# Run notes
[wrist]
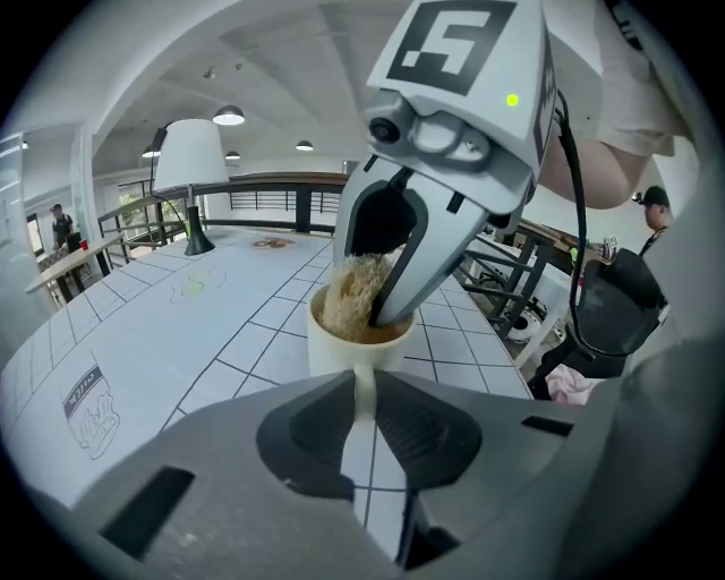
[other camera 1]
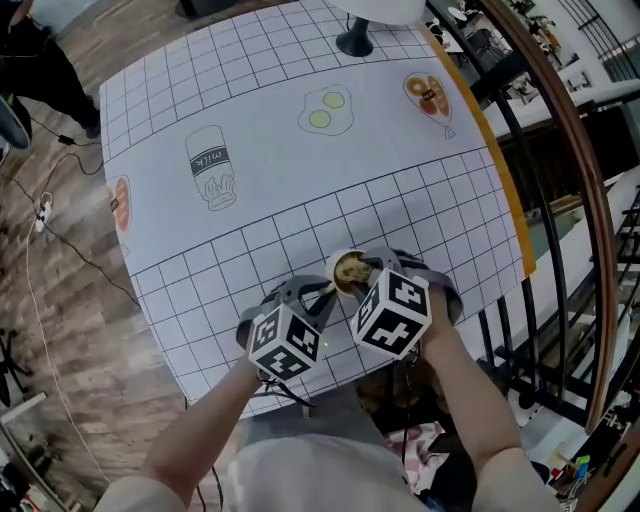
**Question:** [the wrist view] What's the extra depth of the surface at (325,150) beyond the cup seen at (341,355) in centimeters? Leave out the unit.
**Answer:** 461.1

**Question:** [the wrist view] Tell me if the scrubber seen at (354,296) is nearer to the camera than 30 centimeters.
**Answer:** Yep

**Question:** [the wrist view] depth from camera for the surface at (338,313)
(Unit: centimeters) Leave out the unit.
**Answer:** 11.3

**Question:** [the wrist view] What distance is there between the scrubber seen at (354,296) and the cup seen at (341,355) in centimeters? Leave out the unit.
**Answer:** 4.0

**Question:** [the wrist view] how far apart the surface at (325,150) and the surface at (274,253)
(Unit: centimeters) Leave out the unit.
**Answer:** 628.4

